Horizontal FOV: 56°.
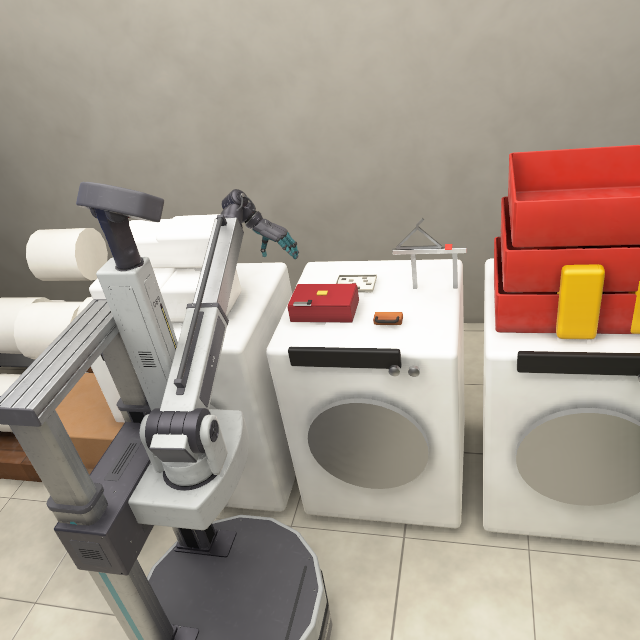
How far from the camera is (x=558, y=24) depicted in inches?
96.01

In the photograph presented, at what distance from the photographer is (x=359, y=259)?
327.2 centimetres

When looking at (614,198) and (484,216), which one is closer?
(614,198)

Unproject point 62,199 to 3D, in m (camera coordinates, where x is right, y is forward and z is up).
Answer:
(-1.490, 3.471, 0.697)

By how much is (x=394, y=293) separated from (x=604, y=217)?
75.6 centimetres

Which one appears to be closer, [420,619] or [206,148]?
[420,619]

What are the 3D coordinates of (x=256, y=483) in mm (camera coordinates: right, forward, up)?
(-251, 2374, -647)

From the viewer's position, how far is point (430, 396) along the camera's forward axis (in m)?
1.92

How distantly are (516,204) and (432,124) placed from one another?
1.31 m

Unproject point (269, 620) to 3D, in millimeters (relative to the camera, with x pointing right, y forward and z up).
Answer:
(-154, 1827, -915)

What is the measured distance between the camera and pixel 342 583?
2.17 m

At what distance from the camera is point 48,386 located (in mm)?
1302

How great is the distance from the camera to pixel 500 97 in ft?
8.68

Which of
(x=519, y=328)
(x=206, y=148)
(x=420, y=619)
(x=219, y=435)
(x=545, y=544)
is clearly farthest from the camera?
(x=206, y=148)

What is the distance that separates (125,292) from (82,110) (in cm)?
209.8

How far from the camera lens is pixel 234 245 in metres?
1.82

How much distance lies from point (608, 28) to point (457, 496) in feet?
6.37

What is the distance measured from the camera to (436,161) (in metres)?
2.87

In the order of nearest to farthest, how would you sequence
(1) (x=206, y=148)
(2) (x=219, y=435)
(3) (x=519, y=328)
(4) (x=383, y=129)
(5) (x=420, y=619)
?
(2) (x=219, y=435) → (3) (x=519, y=328) → (5) (x=420, y=619) → (4) (x=383, y=129) → (1) (x=206, y=148)

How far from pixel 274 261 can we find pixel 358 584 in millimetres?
1831

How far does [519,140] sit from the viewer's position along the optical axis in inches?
107.56

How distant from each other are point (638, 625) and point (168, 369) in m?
1.67

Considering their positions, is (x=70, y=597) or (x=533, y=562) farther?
(x=70, y=597)
